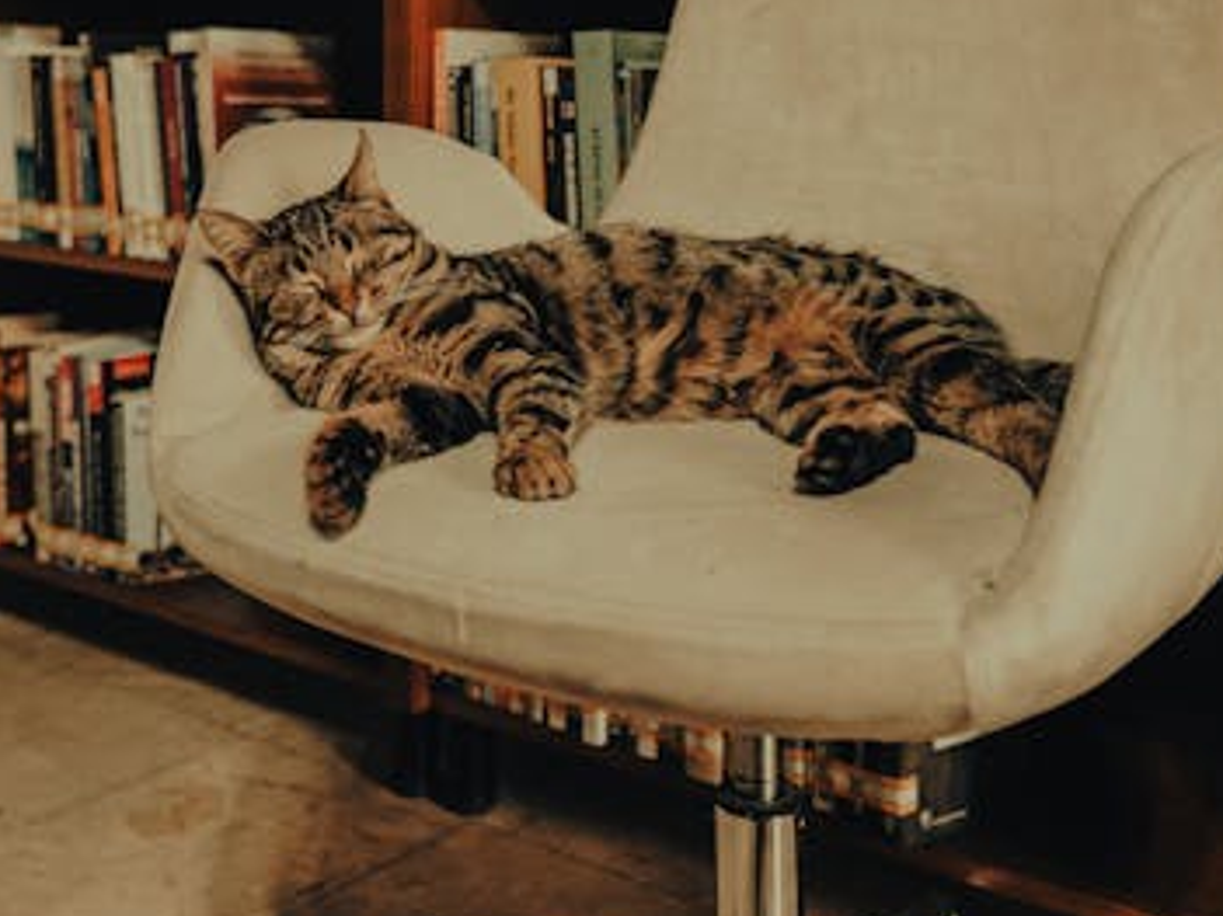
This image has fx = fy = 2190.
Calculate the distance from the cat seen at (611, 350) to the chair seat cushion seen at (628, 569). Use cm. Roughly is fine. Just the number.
41
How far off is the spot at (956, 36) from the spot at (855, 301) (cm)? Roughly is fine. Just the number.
19
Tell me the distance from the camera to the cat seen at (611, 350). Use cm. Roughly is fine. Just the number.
141
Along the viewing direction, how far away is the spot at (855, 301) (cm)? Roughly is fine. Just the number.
137
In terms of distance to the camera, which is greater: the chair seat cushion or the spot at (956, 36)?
spot at (956, 36)
